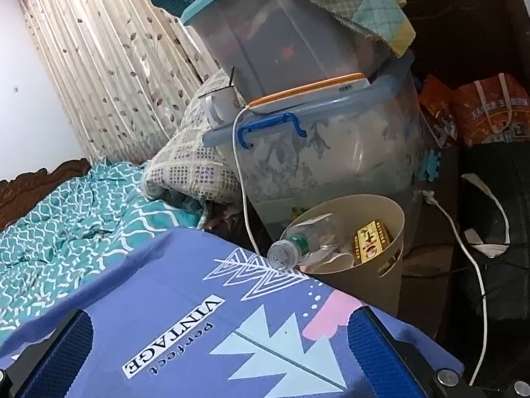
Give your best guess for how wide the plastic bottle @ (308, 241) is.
About 6.3 cm across.
